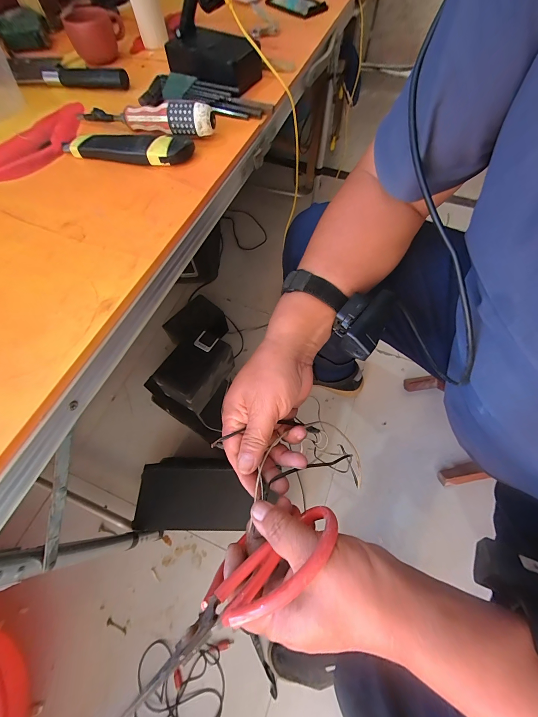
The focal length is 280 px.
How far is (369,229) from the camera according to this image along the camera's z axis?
0.28 meters

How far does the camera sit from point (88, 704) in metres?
0.50

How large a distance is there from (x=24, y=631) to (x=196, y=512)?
372 millimetres

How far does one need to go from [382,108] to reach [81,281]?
1785 mm

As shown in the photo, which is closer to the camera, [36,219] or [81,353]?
[81,353]

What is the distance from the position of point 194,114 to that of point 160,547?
2.464 ft

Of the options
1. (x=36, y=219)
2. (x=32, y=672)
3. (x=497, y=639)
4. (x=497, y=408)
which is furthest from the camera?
(x=32, y=672)

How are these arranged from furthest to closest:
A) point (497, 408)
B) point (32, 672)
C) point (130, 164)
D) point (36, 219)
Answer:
point (32, 672), point (130, 164), point (36, 219), point (497, 408)

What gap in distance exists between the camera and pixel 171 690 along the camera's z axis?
1.668 ft

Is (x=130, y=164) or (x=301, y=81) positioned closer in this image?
(x=130, y=164)

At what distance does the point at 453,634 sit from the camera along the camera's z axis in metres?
0.17

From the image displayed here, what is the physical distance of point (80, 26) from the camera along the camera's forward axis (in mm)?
392

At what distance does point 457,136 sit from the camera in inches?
7.99

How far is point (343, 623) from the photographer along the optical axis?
177 mm

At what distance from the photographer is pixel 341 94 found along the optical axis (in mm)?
740

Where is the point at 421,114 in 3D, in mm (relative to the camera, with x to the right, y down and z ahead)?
(111, -178, 207)

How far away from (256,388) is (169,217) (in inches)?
7.71

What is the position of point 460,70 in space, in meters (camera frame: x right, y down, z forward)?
(0.118, -0.177, 0.174)

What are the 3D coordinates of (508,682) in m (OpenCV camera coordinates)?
(0.129, 0.174, 0.152)

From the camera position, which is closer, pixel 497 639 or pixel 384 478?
pixel 497 639

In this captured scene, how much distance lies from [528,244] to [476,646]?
0.23 meters

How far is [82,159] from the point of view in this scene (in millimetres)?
331

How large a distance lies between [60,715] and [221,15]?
116.4 cm
